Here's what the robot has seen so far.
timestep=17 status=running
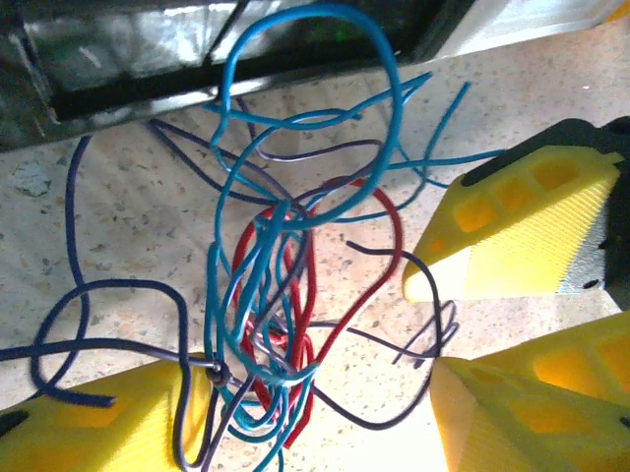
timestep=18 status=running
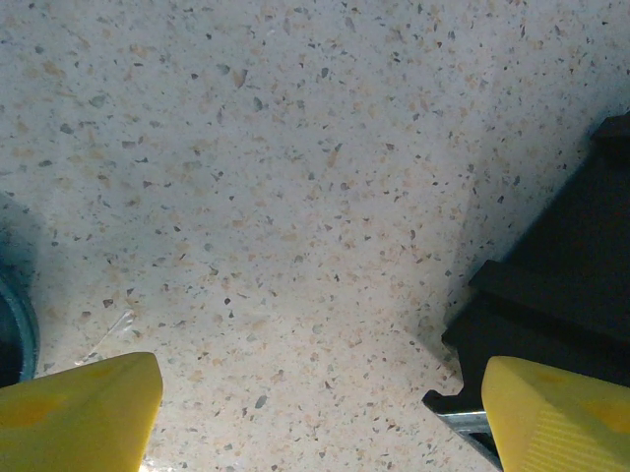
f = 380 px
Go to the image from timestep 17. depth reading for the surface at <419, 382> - 20 cm
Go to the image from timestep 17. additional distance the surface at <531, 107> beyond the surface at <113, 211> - 11 cm
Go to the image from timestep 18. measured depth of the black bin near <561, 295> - 13 cm
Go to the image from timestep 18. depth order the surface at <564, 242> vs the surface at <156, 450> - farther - The surface at <564, 242>
